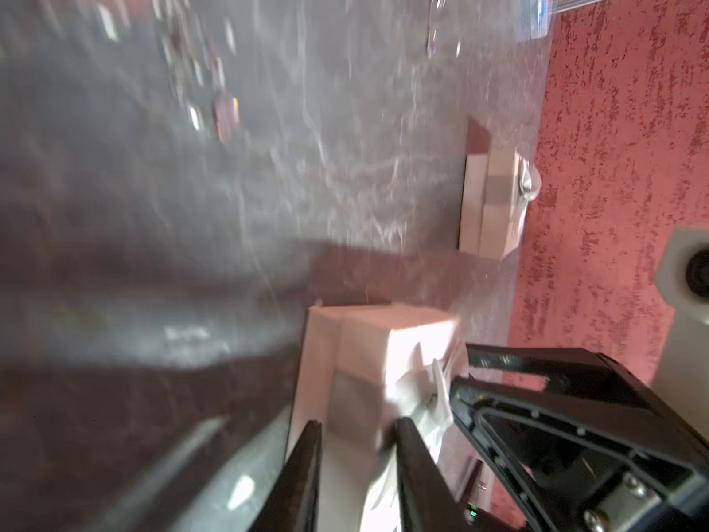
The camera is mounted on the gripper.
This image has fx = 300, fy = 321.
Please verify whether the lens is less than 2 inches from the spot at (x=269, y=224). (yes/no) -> no
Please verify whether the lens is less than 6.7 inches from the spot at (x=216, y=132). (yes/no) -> yes
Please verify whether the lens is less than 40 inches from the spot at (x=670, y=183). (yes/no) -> yes
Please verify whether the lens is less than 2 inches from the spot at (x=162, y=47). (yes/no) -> no
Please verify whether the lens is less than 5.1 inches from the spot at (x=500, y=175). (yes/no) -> no
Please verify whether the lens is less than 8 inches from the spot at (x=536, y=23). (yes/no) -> no
